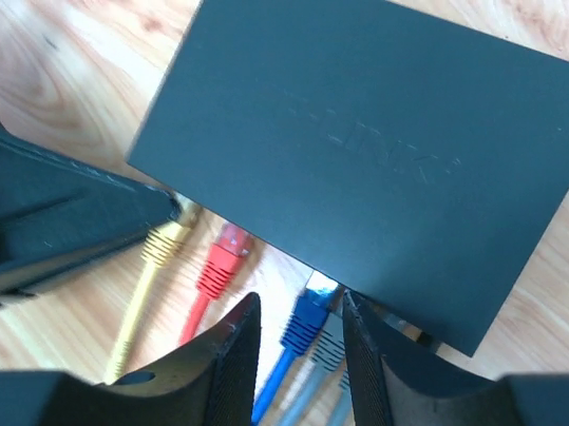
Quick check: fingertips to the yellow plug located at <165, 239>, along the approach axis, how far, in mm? about 37 mm
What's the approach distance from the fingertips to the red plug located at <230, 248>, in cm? about 3 cm
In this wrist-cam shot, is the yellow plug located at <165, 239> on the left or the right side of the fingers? left
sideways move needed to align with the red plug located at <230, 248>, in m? 0.03 m to the left
